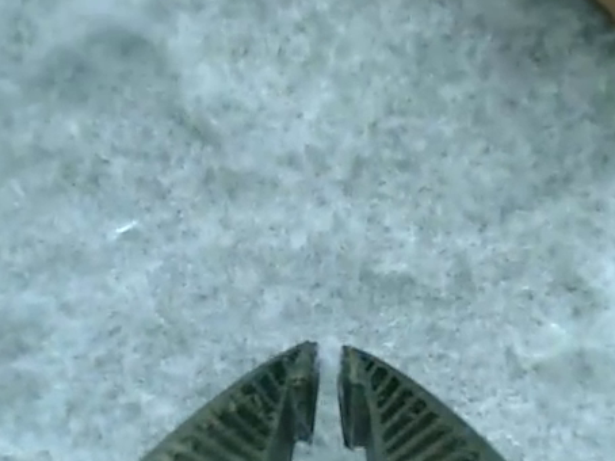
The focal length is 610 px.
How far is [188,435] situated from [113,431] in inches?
1.90

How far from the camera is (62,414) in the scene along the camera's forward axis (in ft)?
0.465

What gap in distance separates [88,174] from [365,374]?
0.274 ft

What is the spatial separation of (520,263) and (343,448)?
56 millimetres

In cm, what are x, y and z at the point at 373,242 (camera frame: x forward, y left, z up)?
(13.8, -1.5, -0.3)

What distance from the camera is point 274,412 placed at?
105 mm

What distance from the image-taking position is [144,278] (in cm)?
14.5

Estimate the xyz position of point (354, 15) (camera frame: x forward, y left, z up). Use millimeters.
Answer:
(149, -11, 52)

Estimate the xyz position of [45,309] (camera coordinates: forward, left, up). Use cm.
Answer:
(14.7, 6.0, -1.8)

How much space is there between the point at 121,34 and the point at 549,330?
0.405 feet

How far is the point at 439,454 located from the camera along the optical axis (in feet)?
0.305

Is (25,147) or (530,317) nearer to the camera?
(530,317)

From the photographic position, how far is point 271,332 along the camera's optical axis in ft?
0.452

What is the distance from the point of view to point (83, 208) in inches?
5.93

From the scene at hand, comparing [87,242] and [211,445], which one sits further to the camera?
[87,242]

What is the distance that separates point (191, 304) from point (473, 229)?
0.217ft

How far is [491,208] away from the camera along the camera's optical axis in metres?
0.135

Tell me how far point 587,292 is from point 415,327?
0.126 feet

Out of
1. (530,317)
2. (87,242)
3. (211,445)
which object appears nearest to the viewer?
(211,445)

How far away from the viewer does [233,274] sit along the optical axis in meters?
0.142

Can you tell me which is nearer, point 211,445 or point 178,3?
point 211,445

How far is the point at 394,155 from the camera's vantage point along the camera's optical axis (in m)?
0.141

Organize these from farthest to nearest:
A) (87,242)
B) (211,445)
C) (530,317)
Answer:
(87,242) > (530,317) > (211,445)
